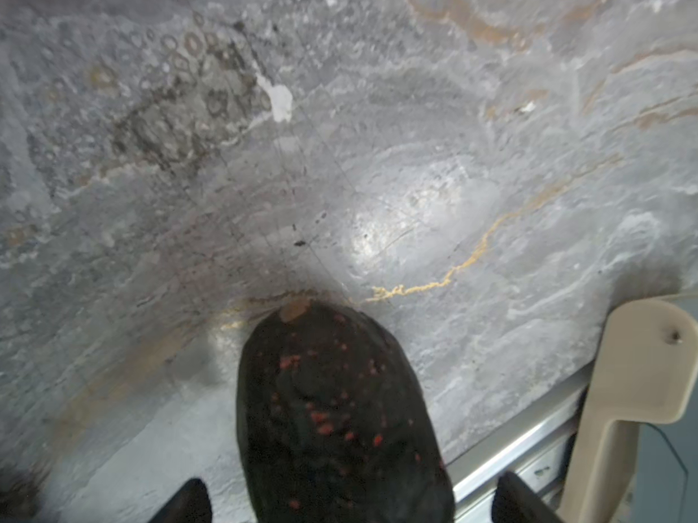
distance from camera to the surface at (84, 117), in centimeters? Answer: Close to 8.8 cm.
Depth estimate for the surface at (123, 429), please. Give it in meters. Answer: Roughly 0.113 m.
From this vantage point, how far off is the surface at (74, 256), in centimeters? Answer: The camera is 9.6 cm from the surface at (74, 256).
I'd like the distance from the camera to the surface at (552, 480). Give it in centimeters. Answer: The surface at (552, 480) sits about 18.1 cm away.
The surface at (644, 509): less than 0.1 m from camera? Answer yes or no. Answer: No.
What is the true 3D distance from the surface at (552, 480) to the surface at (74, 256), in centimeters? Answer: It comes to 21.4 cm.
